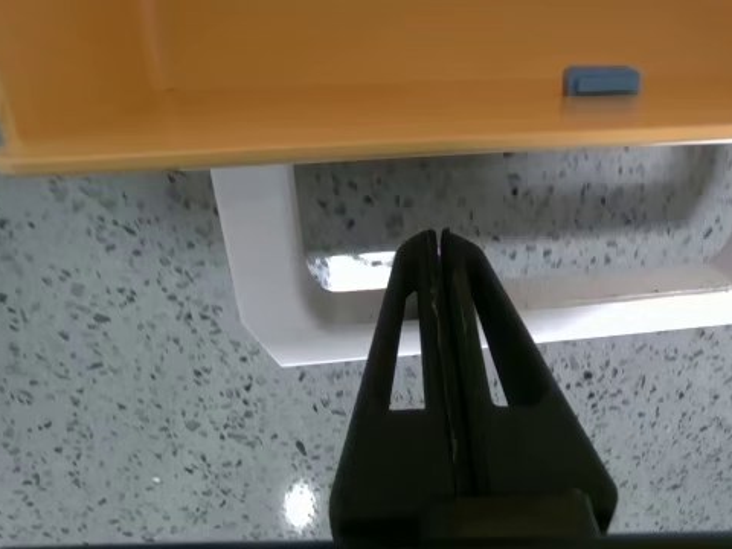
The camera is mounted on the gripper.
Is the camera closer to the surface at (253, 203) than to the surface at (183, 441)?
Yes

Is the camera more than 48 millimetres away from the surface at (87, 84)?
Yes

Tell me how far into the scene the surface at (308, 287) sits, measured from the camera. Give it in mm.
Approximately 124 millimetres

